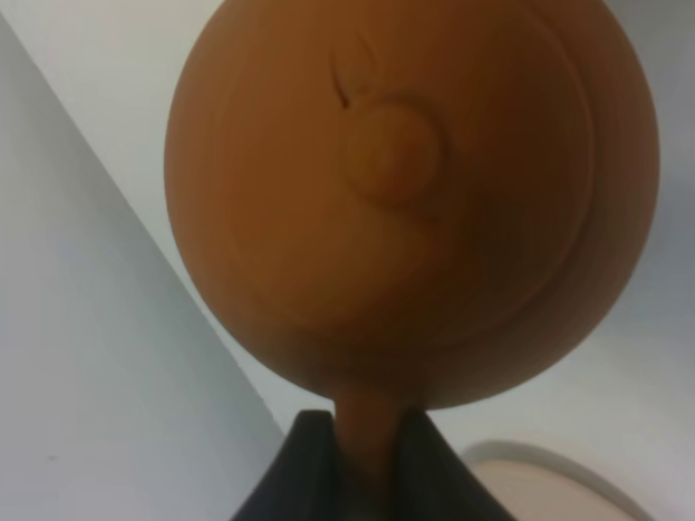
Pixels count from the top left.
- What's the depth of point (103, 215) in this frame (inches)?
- about 16.5 in
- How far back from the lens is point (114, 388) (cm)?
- about 41.1 cm
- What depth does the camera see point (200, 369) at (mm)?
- about 433 mm
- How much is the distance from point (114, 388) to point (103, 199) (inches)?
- about 4.5 in
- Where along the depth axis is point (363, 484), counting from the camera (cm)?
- about 10.3 cm
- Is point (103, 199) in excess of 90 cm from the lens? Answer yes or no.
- no
